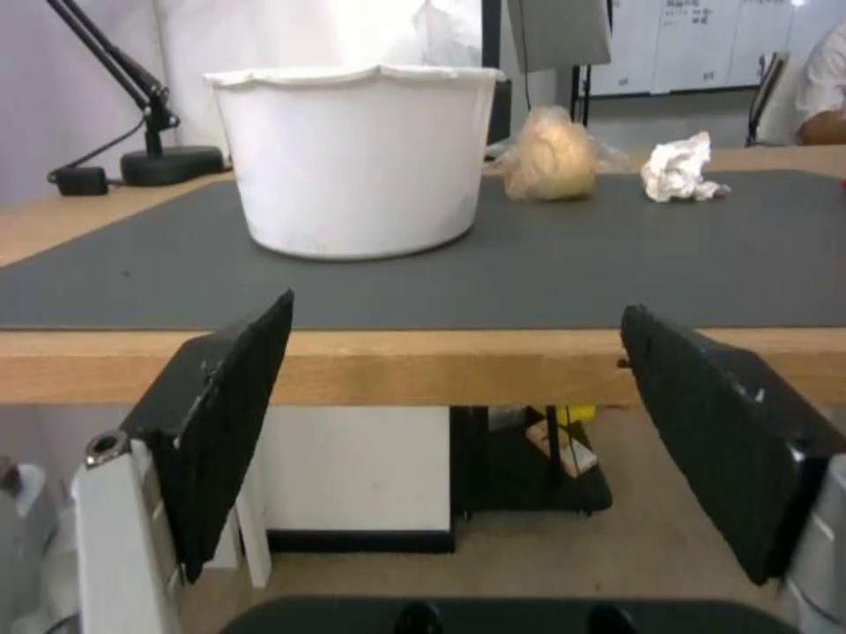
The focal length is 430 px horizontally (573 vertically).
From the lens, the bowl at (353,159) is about 27.2cm away.
